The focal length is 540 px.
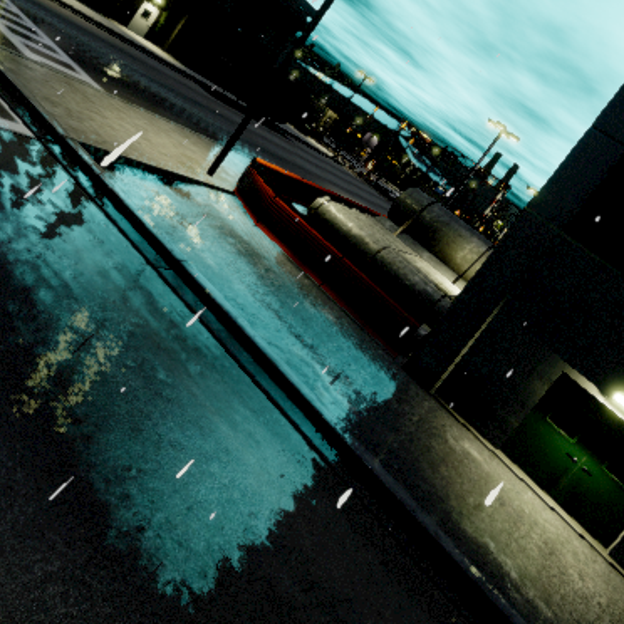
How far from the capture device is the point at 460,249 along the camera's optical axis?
2070cm

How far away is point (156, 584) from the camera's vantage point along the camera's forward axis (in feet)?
17.8

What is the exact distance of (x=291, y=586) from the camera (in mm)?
6312

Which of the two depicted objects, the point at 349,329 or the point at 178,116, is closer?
the point at 349,329

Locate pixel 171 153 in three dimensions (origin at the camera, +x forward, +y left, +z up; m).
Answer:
(16.93, 4.31, 5.03)

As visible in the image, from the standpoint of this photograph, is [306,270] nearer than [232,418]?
No

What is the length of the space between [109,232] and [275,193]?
6551 millimetres

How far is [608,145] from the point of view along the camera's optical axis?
448 inches

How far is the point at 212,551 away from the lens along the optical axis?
239 inches

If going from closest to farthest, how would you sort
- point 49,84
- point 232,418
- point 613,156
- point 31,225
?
point 232,418 → point 31,225 → point 613,156 → point 49,84

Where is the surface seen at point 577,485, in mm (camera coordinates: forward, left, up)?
(12288, -6102, -3899)

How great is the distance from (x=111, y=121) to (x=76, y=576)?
44.9 feet

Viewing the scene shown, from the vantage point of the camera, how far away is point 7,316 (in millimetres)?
7078

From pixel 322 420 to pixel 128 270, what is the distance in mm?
4202

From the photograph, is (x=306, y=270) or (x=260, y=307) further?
(x=306, y=270)

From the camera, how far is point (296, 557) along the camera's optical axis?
6685 mm

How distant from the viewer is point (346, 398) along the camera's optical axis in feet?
37.3

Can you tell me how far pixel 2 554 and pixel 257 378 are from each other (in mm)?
4707

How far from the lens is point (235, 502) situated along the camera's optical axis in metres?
6.83

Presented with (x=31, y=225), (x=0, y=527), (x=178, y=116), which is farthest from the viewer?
(x=178, y=116)

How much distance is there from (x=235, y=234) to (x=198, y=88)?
27.4 meters

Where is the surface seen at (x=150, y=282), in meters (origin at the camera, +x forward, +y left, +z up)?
(9.89, 2.77, 0.59)

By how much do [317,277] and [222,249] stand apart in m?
2.91
